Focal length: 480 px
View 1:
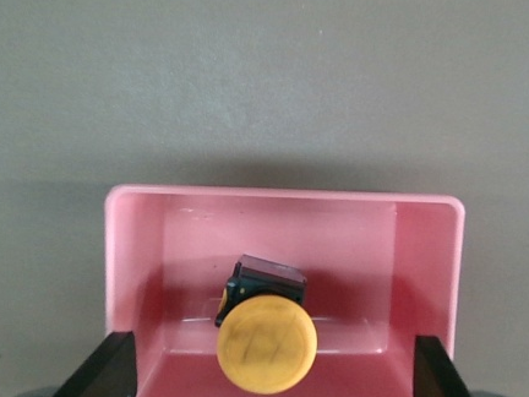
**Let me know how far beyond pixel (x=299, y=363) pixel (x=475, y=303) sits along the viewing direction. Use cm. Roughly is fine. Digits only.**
8

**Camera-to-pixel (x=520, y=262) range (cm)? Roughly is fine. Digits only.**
27

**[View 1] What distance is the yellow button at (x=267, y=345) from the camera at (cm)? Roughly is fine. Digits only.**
18

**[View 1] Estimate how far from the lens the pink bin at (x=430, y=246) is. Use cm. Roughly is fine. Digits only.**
22

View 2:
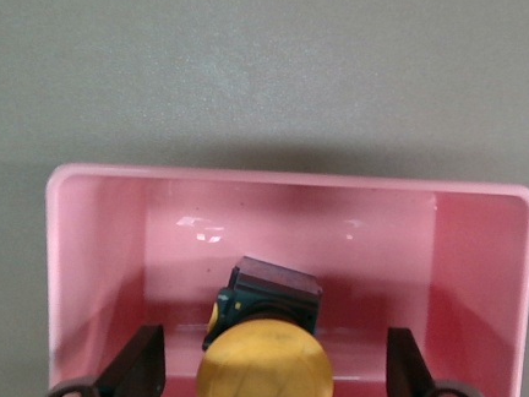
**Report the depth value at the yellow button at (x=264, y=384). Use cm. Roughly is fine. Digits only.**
13

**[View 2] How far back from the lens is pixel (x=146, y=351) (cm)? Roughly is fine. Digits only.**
14

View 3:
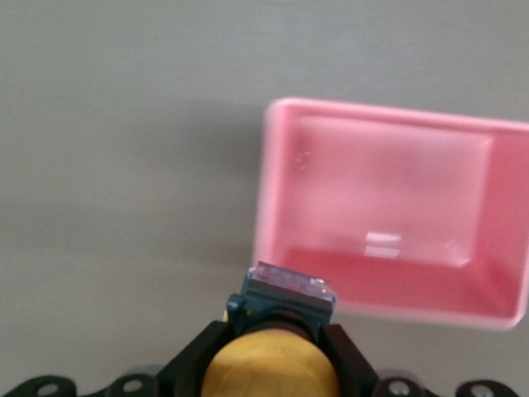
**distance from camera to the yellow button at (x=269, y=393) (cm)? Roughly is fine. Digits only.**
13

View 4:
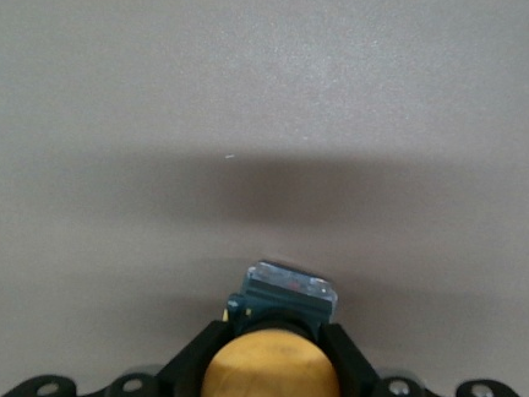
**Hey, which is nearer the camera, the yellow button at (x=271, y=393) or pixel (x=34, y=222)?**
yellow button at (x=271, y=393)

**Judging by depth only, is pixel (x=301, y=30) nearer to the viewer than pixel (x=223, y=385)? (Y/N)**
N

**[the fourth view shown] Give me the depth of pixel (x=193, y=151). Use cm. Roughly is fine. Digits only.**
20

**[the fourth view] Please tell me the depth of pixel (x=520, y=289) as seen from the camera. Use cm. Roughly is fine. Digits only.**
20

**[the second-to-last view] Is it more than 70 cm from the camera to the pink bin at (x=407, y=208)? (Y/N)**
N

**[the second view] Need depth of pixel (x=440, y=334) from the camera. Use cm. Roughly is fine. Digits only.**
20

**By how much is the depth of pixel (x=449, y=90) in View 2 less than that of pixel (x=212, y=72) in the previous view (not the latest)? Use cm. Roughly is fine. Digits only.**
11

